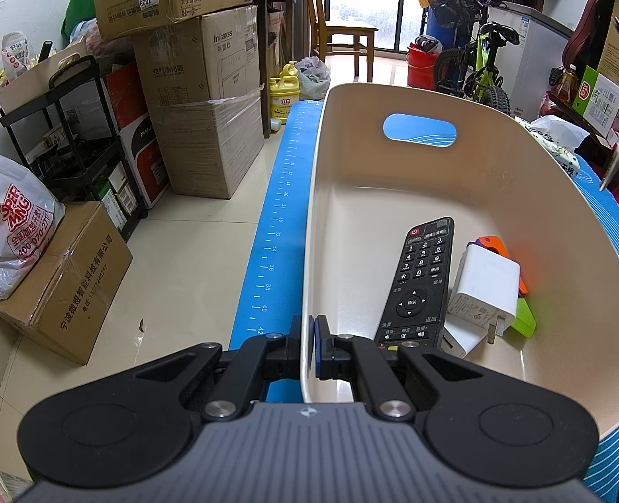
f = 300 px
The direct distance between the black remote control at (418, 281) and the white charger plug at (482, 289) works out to 4.9 cm.
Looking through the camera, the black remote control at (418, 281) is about 21.0 cm away.
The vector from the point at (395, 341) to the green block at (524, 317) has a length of 12.0 cm.
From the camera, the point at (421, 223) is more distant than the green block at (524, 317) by 9.3 cm.
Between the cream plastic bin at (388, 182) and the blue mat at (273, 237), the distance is 14.1 cm.
